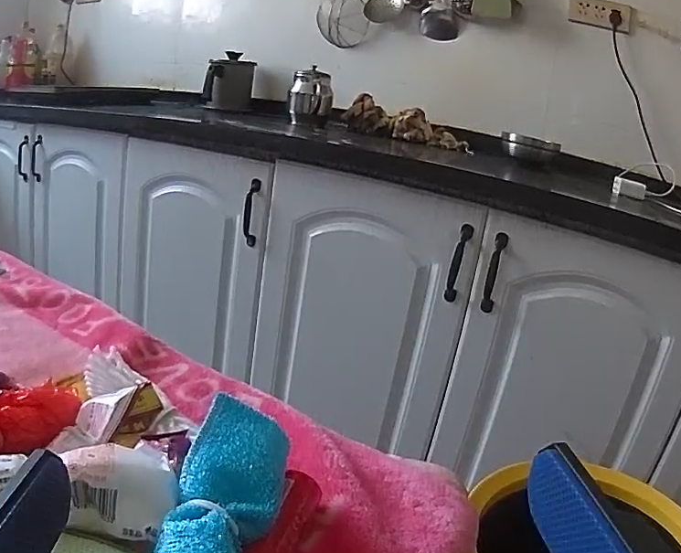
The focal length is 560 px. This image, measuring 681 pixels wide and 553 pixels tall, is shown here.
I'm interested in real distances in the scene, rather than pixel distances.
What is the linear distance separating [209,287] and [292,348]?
0.223m

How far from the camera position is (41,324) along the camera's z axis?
535 millimetres

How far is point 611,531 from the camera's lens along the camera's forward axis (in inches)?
3.18

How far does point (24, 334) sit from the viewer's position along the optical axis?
50.5cm

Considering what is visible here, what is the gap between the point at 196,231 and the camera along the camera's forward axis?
1124 mm

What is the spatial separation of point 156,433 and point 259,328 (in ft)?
2.471

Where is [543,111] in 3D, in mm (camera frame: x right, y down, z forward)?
(500, -403, 1278)

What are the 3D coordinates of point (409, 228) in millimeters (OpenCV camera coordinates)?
(114, -78, 913)

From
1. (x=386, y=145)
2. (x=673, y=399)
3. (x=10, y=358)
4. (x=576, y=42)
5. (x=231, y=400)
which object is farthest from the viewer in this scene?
(x=576, y=42)

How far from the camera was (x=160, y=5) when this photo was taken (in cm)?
172.7

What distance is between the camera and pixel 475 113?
1.356 metres

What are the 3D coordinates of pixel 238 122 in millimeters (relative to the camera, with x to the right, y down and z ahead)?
(-202, -312, 1091)

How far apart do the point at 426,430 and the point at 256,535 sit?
2.429 feet

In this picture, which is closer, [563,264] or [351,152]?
[563,264]

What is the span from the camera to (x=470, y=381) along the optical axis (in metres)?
0.919

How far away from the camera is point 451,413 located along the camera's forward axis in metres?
0.949

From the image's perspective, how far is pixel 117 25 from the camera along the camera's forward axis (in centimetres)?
183.2

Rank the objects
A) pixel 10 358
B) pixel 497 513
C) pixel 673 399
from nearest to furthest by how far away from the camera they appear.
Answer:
1. pixel 10 358
2. pixel 497 513
3. pixel 673 399

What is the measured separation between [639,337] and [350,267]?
49.9cm

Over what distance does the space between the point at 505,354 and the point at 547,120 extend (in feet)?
2.247

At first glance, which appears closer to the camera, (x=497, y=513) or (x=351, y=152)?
(x=497, y=513)

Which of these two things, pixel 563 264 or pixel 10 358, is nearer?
pixel 10 358

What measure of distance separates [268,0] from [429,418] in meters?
1.277
